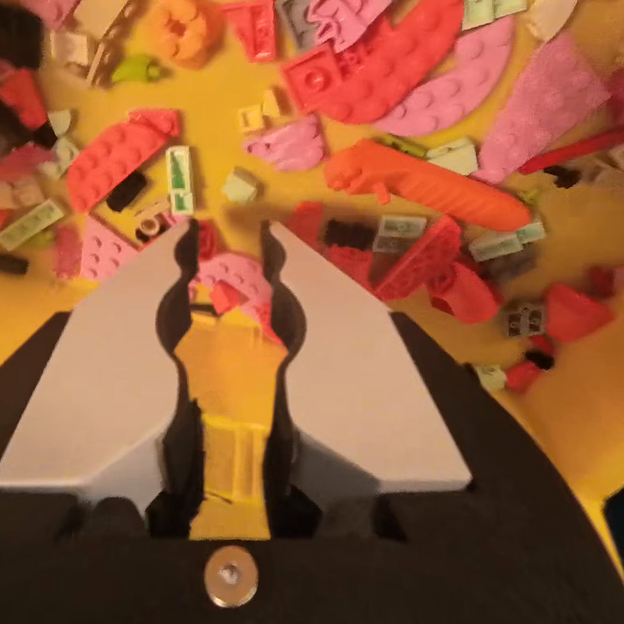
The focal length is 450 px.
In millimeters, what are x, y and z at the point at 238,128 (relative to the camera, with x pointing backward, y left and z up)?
(-144, 26, 63)

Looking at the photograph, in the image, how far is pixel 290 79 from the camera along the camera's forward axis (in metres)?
0.132

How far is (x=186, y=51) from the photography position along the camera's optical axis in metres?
0.120

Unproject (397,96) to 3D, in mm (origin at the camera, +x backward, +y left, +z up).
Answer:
(-135, -24, 66)

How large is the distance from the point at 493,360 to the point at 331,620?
0.193 metres

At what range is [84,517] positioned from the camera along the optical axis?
0.199 ft

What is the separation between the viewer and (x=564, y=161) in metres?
0.163

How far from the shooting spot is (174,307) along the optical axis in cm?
9.6

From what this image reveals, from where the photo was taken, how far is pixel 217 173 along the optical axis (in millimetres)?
153

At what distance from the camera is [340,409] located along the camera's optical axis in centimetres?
7.8

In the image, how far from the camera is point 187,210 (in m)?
0.157

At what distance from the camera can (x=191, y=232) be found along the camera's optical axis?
120mm

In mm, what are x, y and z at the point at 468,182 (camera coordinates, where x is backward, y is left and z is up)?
(-154, -49, 44)

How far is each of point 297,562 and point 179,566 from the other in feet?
0.044
